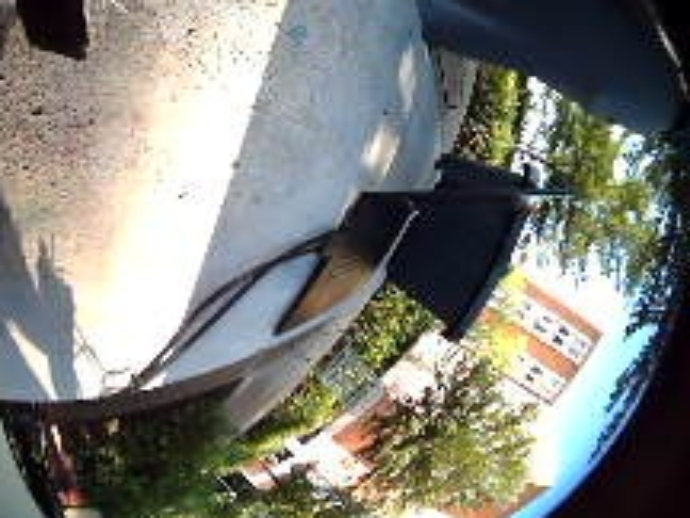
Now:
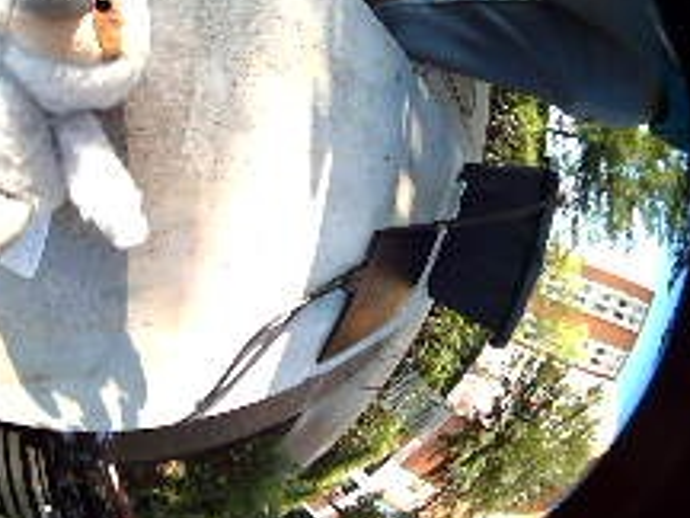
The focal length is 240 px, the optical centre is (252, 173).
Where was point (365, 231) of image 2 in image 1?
[350, 191]
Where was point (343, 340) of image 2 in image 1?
[303, 314]
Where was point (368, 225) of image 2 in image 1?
[355, 185]
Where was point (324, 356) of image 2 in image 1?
[281, 329]
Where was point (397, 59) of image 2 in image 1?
[411, 14]
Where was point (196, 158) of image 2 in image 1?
[164, 25]
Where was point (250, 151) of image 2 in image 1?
[241, 41]
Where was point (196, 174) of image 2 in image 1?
[159, 48]
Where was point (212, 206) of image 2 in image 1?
[174, 102]
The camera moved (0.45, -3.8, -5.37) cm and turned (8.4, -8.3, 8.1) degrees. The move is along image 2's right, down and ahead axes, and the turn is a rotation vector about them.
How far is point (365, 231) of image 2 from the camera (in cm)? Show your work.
Same point in image 1: (350, 191)
Lens distortion: too large to triangulate
Depth ≈ 30.6 cm
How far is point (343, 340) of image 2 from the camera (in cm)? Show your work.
Same point in image 1: (303, 314)
Lens distortion: too large to triangulate
Depth ≈ 33.4 cm
